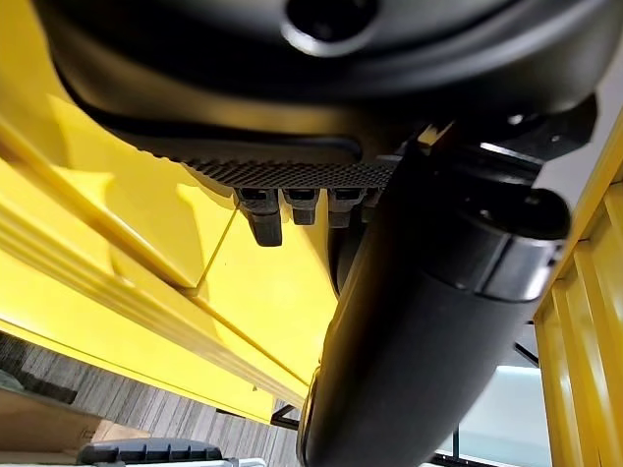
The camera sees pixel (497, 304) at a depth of 6 centimeters.
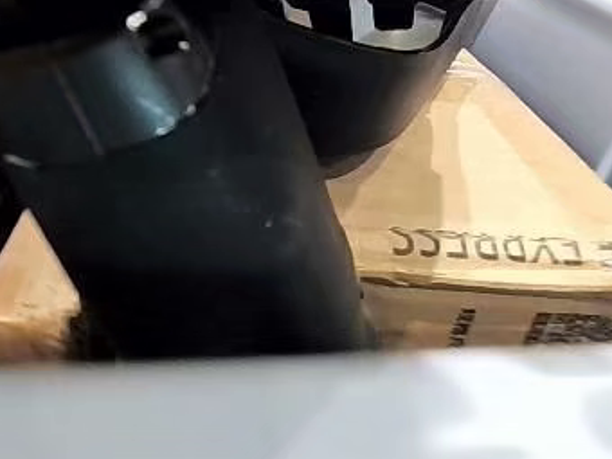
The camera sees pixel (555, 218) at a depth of 13 centimeters.
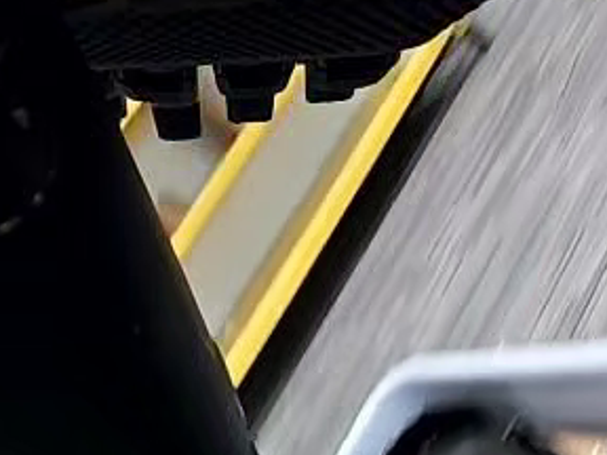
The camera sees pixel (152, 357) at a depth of 7 centimeters.
